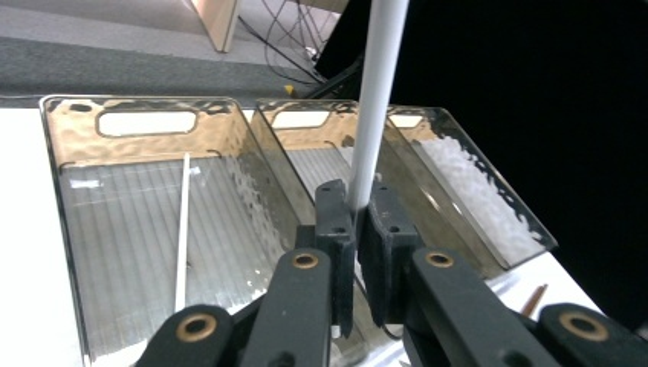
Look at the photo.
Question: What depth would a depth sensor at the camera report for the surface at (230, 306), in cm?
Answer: 27.9 centimeters

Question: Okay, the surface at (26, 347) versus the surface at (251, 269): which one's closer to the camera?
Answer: the surface at (26, 347)

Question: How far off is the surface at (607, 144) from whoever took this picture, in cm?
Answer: 73.9 centimeters

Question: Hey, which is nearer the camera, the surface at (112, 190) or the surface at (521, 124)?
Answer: the surface at (112, 190)

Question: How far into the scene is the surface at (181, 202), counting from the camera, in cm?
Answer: 31.8 centimeters

